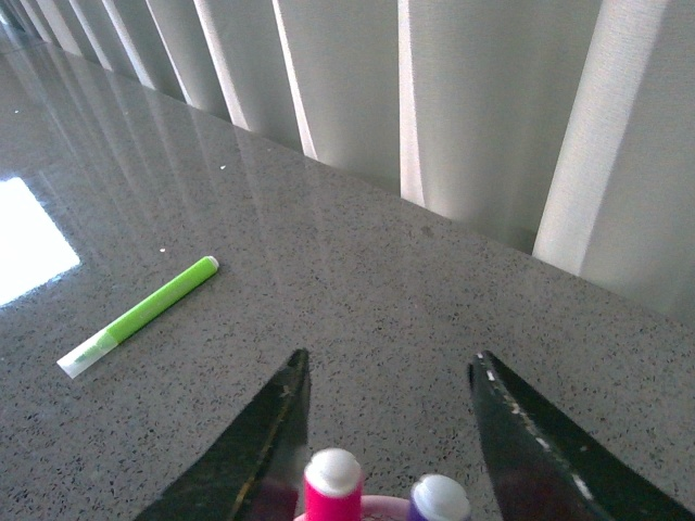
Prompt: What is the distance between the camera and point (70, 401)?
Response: 293 mm

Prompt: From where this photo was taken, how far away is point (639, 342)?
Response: 276 mm

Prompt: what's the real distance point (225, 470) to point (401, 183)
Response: 384 mm

